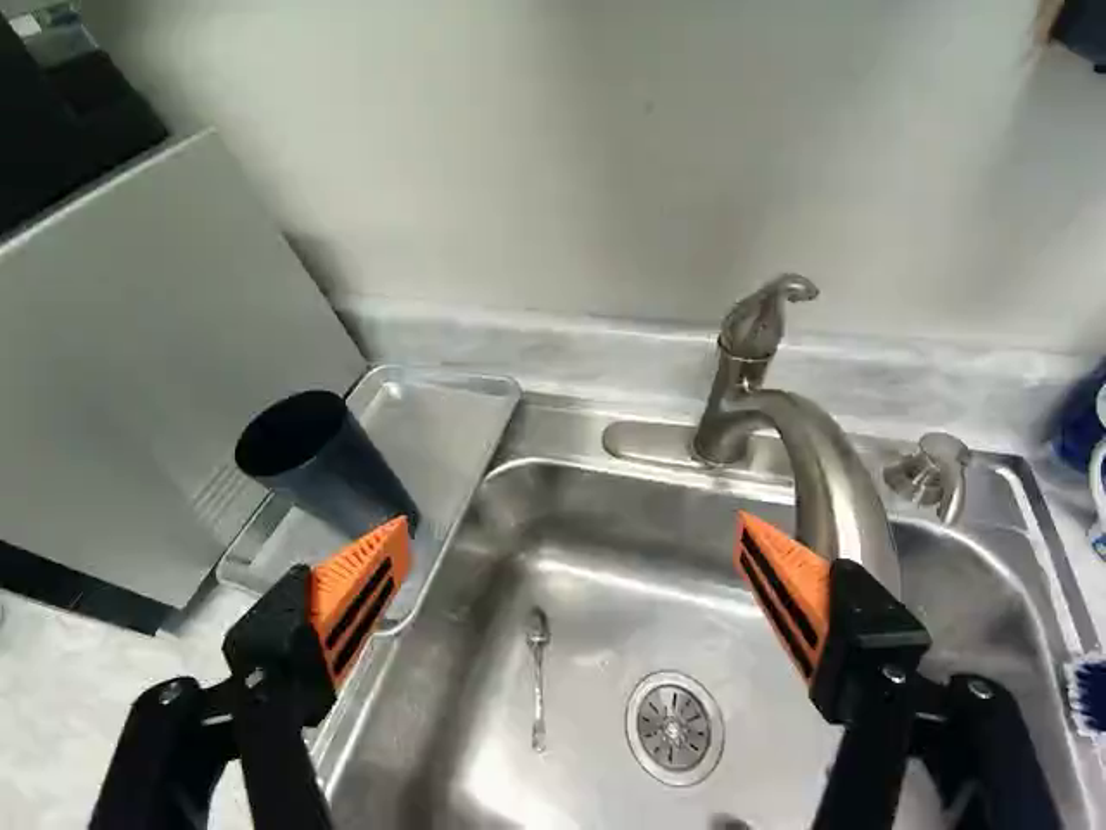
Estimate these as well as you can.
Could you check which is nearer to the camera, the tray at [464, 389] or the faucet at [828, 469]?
The faucet.
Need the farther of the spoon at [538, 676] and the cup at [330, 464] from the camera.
The spoon.
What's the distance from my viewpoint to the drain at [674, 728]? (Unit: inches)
19.5 inches.
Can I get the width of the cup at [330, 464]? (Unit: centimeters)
8.1 centimeters.
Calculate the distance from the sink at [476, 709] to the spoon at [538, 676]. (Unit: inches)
3.3 inches.
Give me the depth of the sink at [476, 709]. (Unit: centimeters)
50.7 centimeters.
